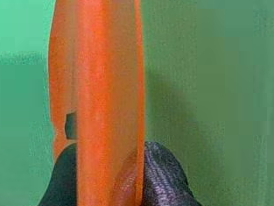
Prompt: For this image, determine the depth of the spot at pixel [3, 0].
Response: Maybe 12.3 in.

Prompt: Estimate the real-world distance between the spot at pixel [2, 9] and the spot at pixel [264, 27].
Response: It's about 8.6 in.

Prompt: the depth at the spot at pixel [264, 27]?
Response: Roughly 10.2 in.

Prompt: The spot at pixel [152, 196] is how far from the camera?
Response: I'd say 2.7 in.

Prompt: The spot at pixel [2, 9] closer than 7.3 in to the lens? Yes or no?
Response: No.

